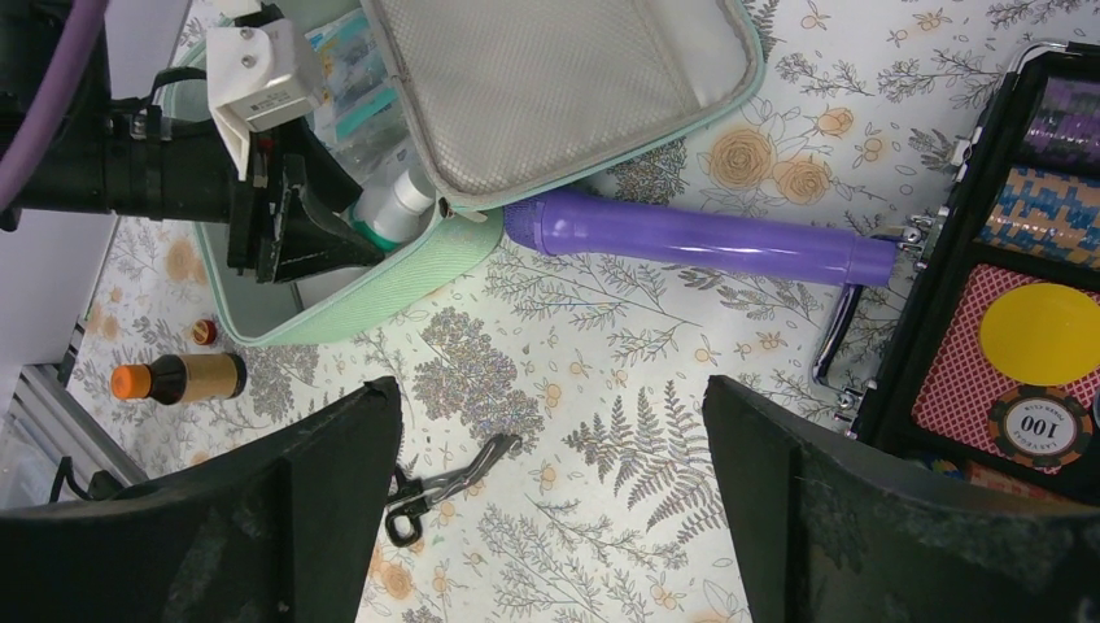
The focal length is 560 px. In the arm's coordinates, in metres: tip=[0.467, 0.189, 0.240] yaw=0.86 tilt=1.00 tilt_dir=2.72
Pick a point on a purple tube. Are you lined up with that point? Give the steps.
Purple tube: at (563, 221)
Spot straight below the gripper: (704, 365)
Error right in the image: about -0.078 m
Error up in the image: about 0.092 m
Image right, in the arm's axes = (cos(yaw), sin(yaw)) = (cos(0.86), sin(0.86)) = (0.652, 0.758)
Image up, in the arm's axes = (-sin(yaw), cos(yaw)) = (-0.758, 0.652)
Move = error right * image right + error up * image up = -0.078 * (0.652, 0.758) + 0.092 * (-0.758, 0.652) = (-0.121, 0.001) m
Goal = tip + move = (0.467, 0.189) + (-0.121, 0.001) = (0.346, 0.190) m
Distance to move = sqrt((-0.121)^2 + 0.001^2) = 0.121 m
Lined up (within 0.02 m)? 0.121 >= 0.02, so no
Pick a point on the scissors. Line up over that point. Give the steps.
Scissors: at (422, 492)
Spot straight below the gripper: (704, 365)
Error right in the image: about -0.223 m
Error up in the image: about -0.102 m
Image right, in the arm's axes = (cos(yaw), sin(yaw)) = (cos(0.86), sin(0.86)) = (0.652, 0.758)
Image up, in the arm's axes = (-sin(yaw), cos(yaw)) = (-0.758, 0.652)
Move = error right * image right + error up * image up = -0.223 * (0.652, 0.758) + (-0.102) * (-0.758, 0.652) = (-0.068, -0.236) m
Goal = tip + move = (0.467, 0.189) + (-0.068, -0.236) = (0.399, -0.047) m
Distance to move = sqrt((-0.068)^2 + (-0.236)^2) = 0.246 m
Lined up already (within 0.02 m)? 0.246 >= 0.02, so no
